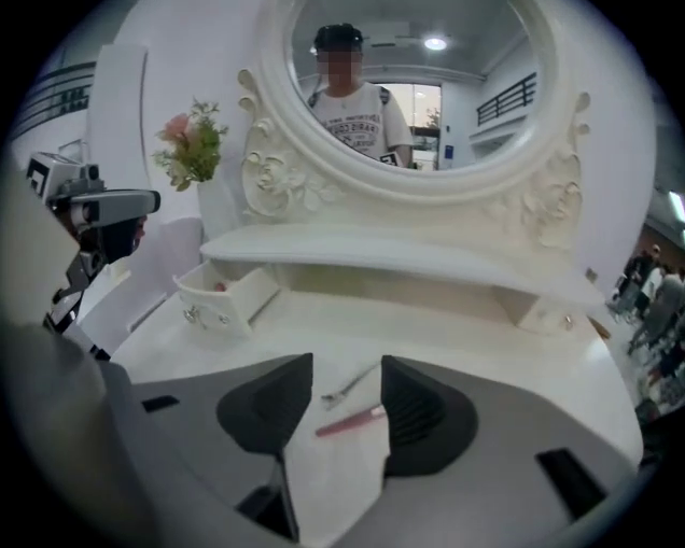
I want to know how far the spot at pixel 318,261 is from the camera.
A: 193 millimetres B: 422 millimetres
A
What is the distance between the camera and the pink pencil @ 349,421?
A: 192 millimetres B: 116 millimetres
B
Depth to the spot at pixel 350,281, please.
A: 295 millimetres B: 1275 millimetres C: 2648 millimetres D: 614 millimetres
A
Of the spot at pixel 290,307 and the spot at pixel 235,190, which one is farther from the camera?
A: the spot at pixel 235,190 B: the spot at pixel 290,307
A
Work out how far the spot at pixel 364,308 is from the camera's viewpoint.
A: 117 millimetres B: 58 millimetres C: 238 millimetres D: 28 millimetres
C
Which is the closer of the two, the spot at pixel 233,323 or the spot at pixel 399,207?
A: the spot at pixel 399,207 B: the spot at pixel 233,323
B
